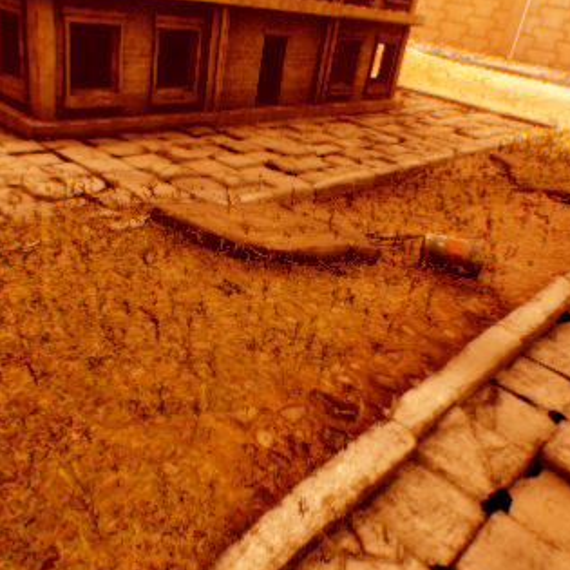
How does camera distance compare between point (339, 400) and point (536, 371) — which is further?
point (536, 371)

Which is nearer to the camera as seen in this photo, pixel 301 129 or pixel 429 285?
pixel 429 285

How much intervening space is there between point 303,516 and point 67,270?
3.80m

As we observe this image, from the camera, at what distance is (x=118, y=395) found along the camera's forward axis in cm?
456

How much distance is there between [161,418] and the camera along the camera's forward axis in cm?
440

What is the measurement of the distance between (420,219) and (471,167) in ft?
21.7

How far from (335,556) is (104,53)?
18485 mm

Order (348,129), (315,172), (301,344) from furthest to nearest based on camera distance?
(348,129) > (315,172) > (301,344)

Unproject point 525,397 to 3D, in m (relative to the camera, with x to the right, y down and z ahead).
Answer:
(2.44, 1.15, 5.99)

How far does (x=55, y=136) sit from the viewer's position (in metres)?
12.7

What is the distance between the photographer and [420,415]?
5145mm

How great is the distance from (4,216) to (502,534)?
8045 millimetres

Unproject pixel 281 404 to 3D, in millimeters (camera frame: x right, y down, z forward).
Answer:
(-40, 1006, 4844)

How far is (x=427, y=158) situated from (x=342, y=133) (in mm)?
2943

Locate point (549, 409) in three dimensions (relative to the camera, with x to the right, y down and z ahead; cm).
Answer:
(262, 125, 588)

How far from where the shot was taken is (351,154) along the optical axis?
51.2 ft

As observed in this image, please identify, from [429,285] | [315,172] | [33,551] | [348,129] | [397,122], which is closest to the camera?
[33,551]

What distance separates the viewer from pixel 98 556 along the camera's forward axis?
344 centimetres

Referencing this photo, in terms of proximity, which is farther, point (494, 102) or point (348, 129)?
point (494, 102)

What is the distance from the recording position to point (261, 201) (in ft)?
36.2

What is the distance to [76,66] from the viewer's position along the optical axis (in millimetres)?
19246

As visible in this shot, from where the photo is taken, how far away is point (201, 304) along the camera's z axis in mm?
5830

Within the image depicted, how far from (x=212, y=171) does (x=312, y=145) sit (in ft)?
14.5
